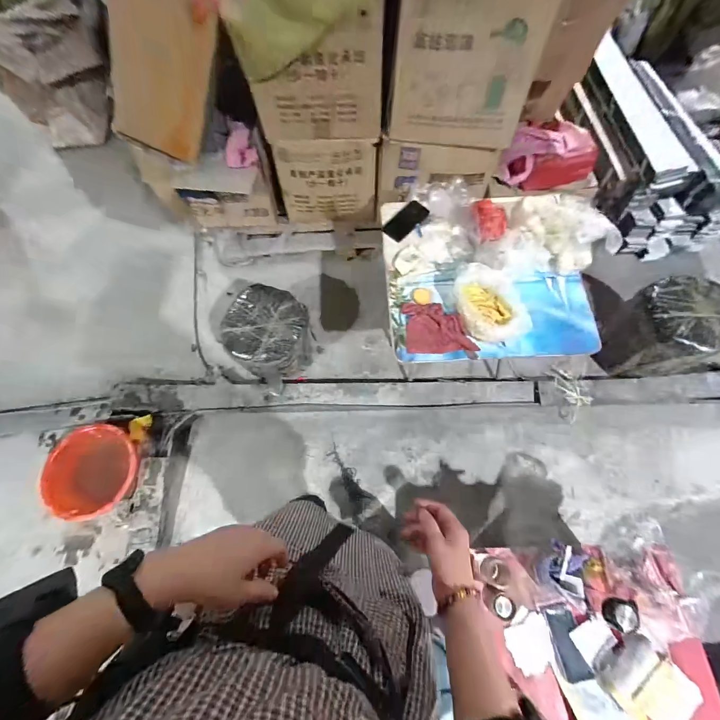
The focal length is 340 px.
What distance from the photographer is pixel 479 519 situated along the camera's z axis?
1244 mm

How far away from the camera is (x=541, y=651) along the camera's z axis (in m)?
0.895

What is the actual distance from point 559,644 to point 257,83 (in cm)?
185.2

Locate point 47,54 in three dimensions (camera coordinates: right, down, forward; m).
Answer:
(-1.536, -1.502, 1.674)

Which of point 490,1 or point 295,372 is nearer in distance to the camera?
point 490,1

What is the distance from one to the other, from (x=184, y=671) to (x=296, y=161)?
1.480m

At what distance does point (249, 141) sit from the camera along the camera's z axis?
1293 mm

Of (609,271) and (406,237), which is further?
(609,271)

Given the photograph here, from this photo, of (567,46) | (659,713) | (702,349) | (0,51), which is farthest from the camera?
(0,51)

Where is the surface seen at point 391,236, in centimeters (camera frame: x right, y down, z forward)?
(10.2, -40.7, 112.1)

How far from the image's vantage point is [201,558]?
13.43 inches

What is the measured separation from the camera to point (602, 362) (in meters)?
1.457

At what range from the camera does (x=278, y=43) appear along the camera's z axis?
971 mm

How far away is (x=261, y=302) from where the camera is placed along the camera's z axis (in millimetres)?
1283

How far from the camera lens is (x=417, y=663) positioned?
1.371ft

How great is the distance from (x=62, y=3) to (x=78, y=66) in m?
0.312

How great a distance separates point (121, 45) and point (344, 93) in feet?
2.333

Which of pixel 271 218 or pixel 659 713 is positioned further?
pixel 271 218

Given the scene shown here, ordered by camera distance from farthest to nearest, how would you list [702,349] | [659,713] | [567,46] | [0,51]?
[0,51] → [567,46] → [702,349] → [659,713]

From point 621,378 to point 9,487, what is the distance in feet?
8.552

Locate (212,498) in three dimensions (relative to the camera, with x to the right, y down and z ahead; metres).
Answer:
(-0.580, 0.543, 1.338)

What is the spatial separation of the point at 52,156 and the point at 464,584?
9.537ft

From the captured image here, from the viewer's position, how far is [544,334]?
1038 millimetres
